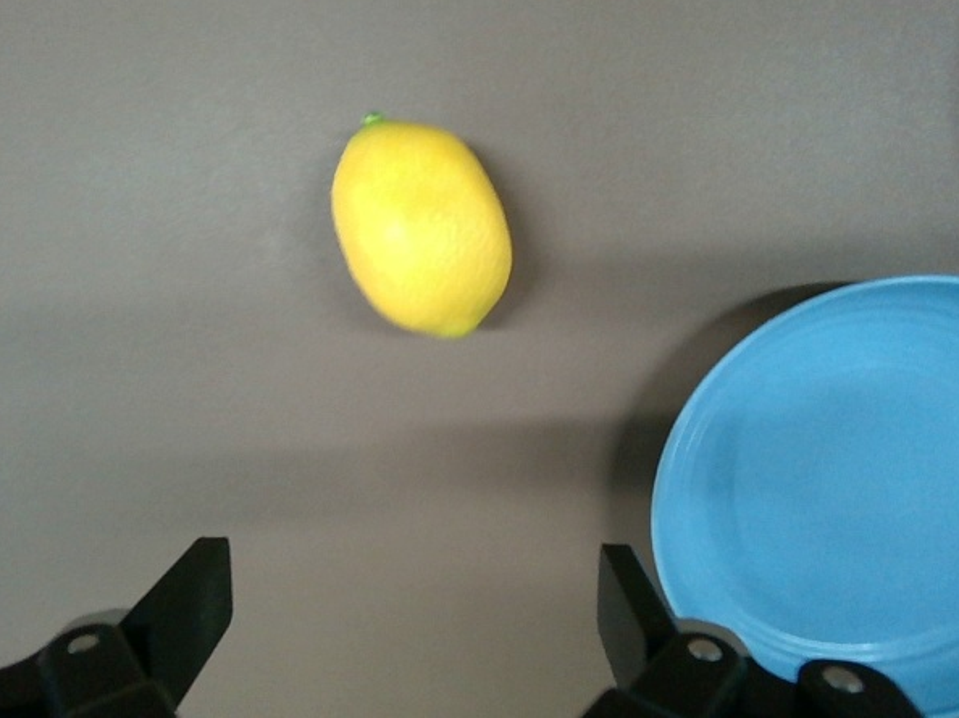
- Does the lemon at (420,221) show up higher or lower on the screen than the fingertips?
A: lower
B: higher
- B
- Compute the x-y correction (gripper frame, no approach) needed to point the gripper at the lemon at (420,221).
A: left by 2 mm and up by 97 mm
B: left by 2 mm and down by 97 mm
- A
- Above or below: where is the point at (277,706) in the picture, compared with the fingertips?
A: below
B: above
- A
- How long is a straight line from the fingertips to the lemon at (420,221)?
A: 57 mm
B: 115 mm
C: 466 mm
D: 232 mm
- B
